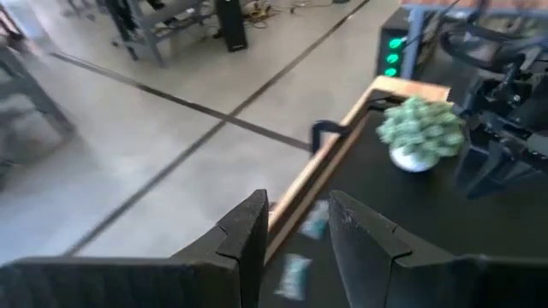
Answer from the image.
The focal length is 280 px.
Prompt: please estimate depth for the spot at x=393, y=70
In m, please. A rough figure will do. Digits only.
Response: 2.1

Prompt: please estimate depth for the spot at x=322, y=211
In m, please. A rough figure will do. Digits only.
Response: 0.5

Prompt: please estimate depth for the spot at x=69, y=146
In m, please. A rough figure will do. Digits only.
Response: 2.4

Prompt: please estimate depth for the spot at x=357, y=99
In m, please. A rough figure will do. Digits only.
Response: 2.3

Prompt: please estimate depth for the spot at x=129, y=246
In m, please. A rough figure will do. Digits only.
Response: 1.6

Prompt: The spot at x=129, y=246 to the spot at x=365, y=245, how far (m)? A rough figure will do. Digits only.
Response: 1.8

Prompt: Any idea how far the spot at x=252, y=214 is from the spot at x=322, y=211 (m)? A rough figure will do. Digits only.
Response: 0.5

Prompt: The spot at x=69, y=146 and the spot at x=393, y=70: distance (m)? A rough figure will do. Digits only.
Response: 2.8

